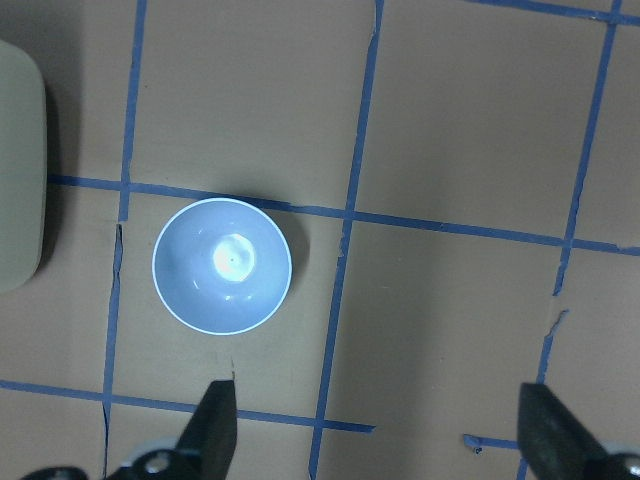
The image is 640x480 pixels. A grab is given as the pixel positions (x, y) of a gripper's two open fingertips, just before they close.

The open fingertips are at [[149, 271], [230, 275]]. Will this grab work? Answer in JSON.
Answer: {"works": true}

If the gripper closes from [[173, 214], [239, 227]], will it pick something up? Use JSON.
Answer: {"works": false, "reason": "slips"}

